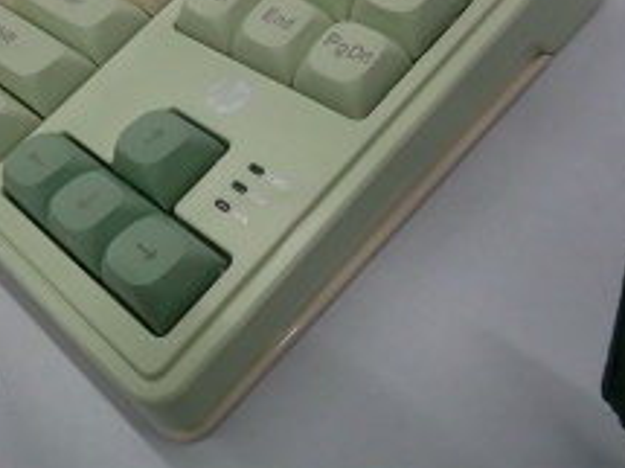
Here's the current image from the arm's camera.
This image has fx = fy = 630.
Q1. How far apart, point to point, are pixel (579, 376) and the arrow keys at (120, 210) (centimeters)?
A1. 9.0 centimeters

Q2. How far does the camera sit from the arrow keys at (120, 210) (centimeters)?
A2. 11.7 centimeters

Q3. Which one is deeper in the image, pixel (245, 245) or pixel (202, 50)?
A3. pixel (202, 50)

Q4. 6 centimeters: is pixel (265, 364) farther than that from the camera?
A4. yes

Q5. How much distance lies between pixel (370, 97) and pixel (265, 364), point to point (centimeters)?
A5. 5.6 centimeters

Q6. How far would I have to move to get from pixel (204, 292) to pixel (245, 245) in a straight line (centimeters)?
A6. 1.1 centimeters

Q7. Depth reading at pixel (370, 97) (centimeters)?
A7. 12.6 centimeters

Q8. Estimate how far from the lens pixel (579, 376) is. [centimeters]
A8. 12.0 centimeters

